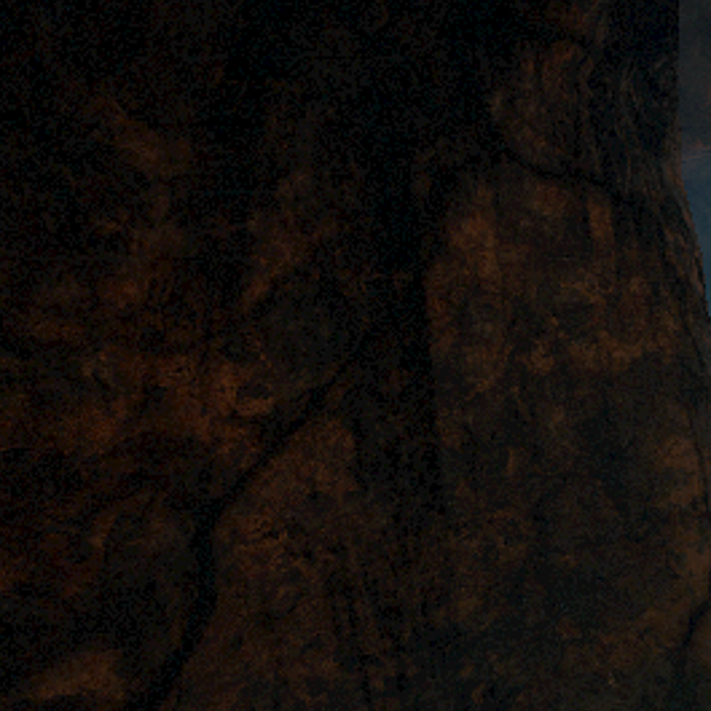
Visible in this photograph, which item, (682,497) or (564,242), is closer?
(564,242)

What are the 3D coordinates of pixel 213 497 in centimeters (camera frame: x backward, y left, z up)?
(-338, 52, -55)

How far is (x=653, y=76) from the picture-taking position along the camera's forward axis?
4908mm

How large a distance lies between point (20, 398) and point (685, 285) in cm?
342

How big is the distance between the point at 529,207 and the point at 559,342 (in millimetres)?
684

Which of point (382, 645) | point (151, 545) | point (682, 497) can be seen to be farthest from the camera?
point (682, 497)

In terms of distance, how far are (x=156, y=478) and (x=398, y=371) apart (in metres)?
1.17

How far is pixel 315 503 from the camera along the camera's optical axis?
372 centimetres

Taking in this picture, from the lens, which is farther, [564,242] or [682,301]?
[682,301]

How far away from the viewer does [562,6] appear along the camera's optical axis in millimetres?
3810

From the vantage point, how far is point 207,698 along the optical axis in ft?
11.7

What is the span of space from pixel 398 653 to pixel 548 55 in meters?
2.85

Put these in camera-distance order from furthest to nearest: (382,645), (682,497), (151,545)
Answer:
1. (682,497)
2. (382,645)
3. (151,545)

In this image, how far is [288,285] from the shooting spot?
357 cm

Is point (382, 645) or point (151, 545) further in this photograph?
point (382, 645)

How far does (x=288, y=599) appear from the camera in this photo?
146 inches

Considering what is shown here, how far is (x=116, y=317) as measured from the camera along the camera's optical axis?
301 centimetres

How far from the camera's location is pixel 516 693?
4144mm

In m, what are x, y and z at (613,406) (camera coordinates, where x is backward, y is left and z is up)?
(-4.32, -1.35, -0.27)

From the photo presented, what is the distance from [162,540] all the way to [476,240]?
1.88m

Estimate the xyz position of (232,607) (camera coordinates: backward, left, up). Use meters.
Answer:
(-3.56, 0.48, -1.03)

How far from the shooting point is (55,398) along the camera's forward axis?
2.93 m

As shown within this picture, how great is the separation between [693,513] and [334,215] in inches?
99.1
